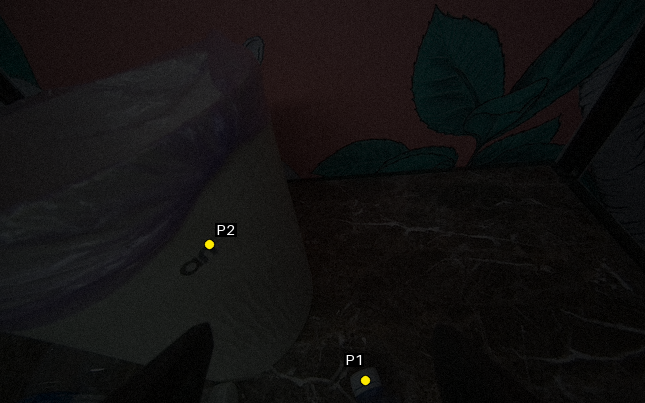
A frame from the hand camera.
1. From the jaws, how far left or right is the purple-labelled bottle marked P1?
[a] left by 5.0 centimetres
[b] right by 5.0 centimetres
b
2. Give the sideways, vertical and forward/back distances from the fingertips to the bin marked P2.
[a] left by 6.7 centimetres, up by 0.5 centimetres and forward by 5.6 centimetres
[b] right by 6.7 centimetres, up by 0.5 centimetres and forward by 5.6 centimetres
a
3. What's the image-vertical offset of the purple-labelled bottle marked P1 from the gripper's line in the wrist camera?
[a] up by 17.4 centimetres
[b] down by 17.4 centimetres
b
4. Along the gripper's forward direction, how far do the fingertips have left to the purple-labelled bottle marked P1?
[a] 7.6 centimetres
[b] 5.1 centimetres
a
